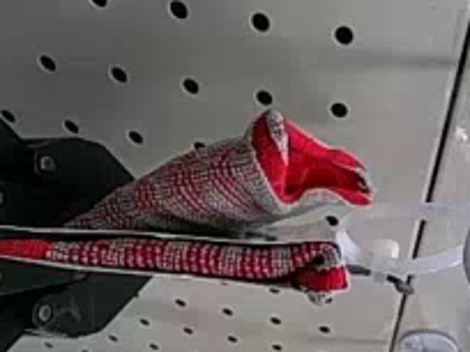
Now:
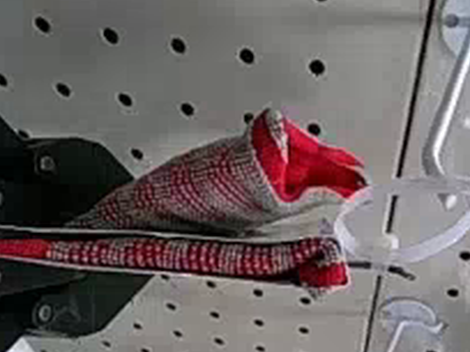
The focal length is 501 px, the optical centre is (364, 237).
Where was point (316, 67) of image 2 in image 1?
[339, 110]
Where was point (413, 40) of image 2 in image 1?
[444, 85]
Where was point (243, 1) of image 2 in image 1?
[260, 41]
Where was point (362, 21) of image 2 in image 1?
[389, 65]
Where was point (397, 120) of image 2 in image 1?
[424, 164]
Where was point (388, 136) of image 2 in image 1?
[414, 179]
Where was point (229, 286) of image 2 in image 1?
[246, 313]
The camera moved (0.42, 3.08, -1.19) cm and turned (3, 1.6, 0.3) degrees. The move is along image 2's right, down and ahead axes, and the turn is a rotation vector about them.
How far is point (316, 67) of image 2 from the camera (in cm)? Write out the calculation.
Match in image 1: (339, 110)
Lens distortion: small
Corrected for the turn = (339, 110) rotated by (-3, -1.6, -0.3) degrees = (325, 138)
Shift in y = 138 − 67 = 71 px
Pixels from centre = 138 − 237 = -99 px
Depth = (focal length × move down − pixels from centre × move ahead) / shift = (501 × 3.08 − (-99) × (-1.19)) / 71 = (1543.08 − 117.81) / 71 = 1425.27 / 71 = 20.1 cm
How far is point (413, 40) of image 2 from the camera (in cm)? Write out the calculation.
Match in image 1: (444, 85)
Lens distortion: small
Corrected for the turn = (444, 85) rotated by (-3, -1.6, -0.3) degrees = (428, 113)
Shift in y = 113 − 40 = 73 px
Pixels from centre = 113 − 237 = -124 px
Depth = (focal length × move down − pixels from centre × move ahead) / shift = (501 × 3.08 − (-124) × (-1.19)) / 73 = (1543.08 − 147.56) / 73 = 1395.52 / 73 = 19.1 cm
